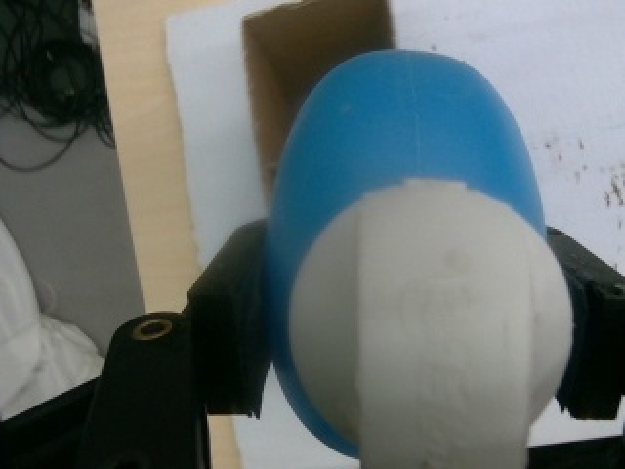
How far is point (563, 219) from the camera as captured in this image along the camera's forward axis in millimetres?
395

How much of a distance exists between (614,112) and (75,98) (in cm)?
133.9

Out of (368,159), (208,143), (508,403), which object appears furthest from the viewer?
(208,143)

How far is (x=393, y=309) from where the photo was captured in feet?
0.171

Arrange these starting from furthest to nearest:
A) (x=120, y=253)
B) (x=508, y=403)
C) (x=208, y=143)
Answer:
(x=120, y=253)
(x=208, y=143)
(x=508, y=403)

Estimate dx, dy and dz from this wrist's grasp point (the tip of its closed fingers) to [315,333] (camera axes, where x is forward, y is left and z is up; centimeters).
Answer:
(-4.9, 2.0, -0.7)

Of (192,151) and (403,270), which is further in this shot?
(192,151)

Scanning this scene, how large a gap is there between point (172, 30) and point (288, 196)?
46.5 cm

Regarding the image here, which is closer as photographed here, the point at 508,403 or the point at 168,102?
the point at 508,403

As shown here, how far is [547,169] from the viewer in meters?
0.397

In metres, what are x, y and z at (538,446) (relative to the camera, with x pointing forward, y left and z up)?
(0.406, -0.228, -0.215)

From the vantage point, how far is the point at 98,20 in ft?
1.602

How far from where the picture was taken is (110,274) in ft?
4.090

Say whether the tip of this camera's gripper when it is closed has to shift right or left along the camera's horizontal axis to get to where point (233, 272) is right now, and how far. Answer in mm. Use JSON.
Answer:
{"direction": "left", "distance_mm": 34}

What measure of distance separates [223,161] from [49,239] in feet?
3.462

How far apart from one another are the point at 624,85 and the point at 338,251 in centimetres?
46.3

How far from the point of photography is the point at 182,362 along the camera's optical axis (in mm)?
64

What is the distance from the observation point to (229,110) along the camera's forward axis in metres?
0.458

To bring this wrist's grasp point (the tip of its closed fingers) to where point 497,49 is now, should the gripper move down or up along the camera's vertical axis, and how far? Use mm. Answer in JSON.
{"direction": "up", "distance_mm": 191}

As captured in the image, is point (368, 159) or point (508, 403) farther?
point (368, 159)

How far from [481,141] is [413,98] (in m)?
0.015

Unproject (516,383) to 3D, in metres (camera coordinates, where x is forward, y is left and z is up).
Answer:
(0.048, -0.024, -0.018)

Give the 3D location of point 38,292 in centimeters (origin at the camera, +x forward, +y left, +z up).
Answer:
(128.7, 78.3, -16.6)

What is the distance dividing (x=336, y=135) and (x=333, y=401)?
0.147ft

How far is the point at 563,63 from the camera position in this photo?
0.393 metres

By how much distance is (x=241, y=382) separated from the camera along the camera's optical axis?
74 mm

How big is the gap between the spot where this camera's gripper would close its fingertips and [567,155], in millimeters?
373
